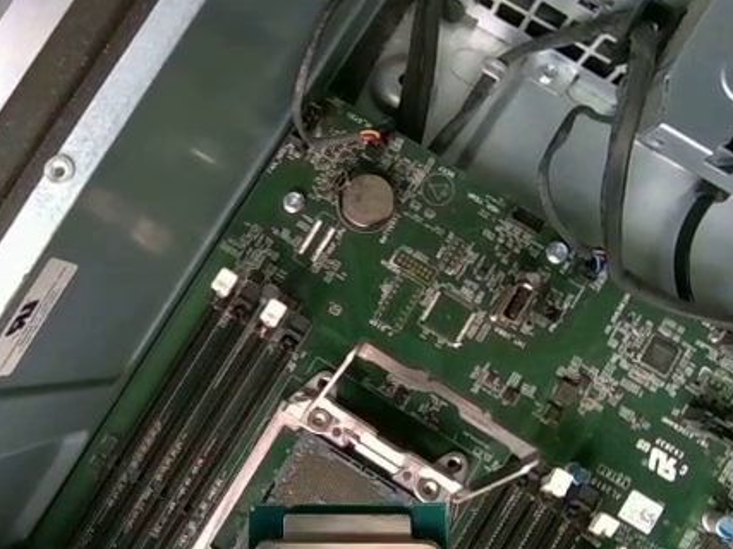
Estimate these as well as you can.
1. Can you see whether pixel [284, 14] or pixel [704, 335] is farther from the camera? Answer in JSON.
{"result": "pixel [704, 335]"}
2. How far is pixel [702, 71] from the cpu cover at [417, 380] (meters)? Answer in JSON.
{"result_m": 0.132}
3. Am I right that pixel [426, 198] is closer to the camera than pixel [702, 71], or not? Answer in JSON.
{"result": false}
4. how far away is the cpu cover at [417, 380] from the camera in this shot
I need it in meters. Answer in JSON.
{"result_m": 0.252}
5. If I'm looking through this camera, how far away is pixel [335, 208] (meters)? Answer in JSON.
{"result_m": 0.260}
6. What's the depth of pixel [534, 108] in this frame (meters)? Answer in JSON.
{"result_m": 0.286}
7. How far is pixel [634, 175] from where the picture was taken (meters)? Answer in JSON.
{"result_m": 0.280}
